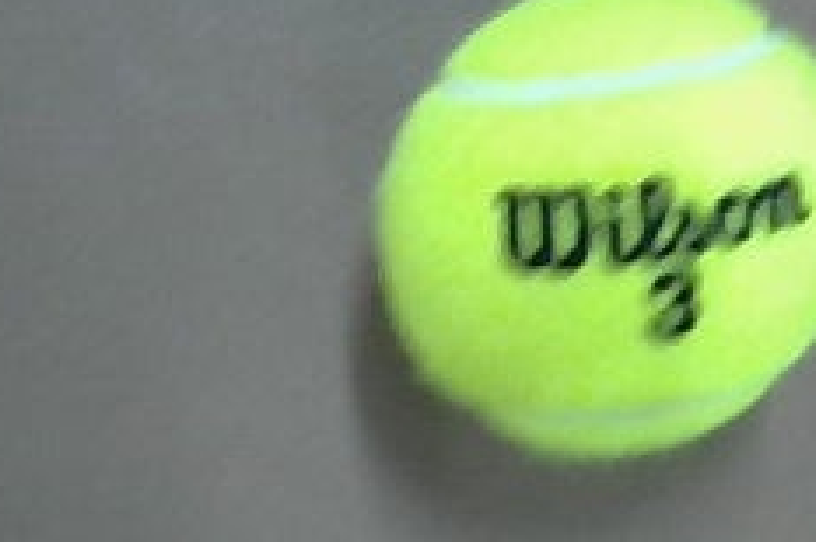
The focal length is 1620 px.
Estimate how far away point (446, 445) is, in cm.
27.3
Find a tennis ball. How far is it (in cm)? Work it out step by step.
Pixel: (621, 176)
Endpoints: (477, 411), (765, 19)
Size in pixels = √((765 - 477)² + (411 - 19)²) = 486 px
Actual size ≈ 6.8 cm
Depth = focal length × actual size / size in pixels = 1620 × 6.8 / 486 = 22.7 cm
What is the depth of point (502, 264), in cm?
22.0
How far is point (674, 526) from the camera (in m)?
0.273
